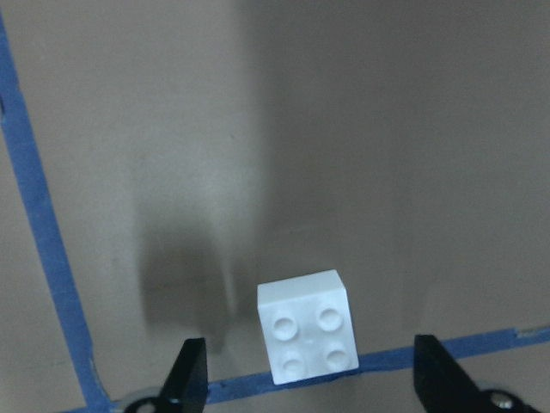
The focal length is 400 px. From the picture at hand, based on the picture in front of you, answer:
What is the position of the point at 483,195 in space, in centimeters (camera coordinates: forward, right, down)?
(15.7, 8.1, -0.5)

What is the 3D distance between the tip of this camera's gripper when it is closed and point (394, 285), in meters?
0.044

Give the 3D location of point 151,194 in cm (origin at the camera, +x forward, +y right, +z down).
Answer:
(15.0, -4.7, -0.5)

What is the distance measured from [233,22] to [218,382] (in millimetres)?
141

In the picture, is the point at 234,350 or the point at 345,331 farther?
the point at 234,350

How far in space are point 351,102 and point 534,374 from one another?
0.472 ft

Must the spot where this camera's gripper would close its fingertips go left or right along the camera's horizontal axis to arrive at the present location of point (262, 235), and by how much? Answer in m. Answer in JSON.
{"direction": "left", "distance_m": 0.018}

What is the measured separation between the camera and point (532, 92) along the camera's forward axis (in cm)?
15.0

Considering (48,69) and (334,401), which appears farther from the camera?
(334,401)

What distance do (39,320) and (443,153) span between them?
0.559ft

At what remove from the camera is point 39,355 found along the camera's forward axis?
160 millimetres

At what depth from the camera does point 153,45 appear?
13.9 cm

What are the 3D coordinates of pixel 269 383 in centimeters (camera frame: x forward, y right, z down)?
(16.8, -0.3, 7.4)

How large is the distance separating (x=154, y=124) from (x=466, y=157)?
0.118m

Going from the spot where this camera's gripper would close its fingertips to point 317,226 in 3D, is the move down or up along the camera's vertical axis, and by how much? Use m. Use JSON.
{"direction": "up", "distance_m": 0.050}

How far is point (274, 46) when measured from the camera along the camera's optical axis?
14.1cm

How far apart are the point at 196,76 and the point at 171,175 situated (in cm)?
3.7

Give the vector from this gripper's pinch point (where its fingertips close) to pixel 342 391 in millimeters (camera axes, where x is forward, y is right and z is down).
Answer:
(11, 16, 21)

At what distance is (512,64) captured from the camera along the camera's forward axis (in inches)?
5.79

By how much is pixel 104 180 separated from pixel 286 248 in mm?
73

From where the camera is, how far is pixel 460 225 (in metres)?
0.159

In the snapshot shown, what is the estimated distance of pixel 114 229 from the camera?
15.1cm

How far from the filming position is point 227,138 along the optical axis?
0.482 feet

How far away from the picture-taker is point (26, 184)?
146 millimetres

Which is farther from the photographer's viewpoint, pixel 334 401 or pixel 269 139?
pixel 334 401
